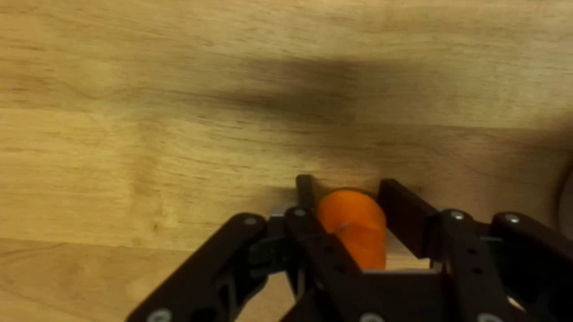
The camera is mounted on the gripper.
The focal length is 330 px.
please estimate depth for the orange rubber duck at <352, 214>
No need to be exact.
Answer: 15 cm from the camera.
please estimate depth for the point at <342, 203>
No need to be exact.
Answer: 15 cm from the camera.
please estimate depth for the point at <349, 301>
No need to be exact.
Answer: 7 cm from the camera.
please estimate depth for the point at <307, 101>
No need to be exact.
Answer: 16 cm from the camera.
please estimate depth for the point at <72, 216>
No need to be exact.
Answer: 19 cm from the camera.
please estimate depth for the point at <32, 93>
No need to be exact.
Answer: 17 cm from the camera.
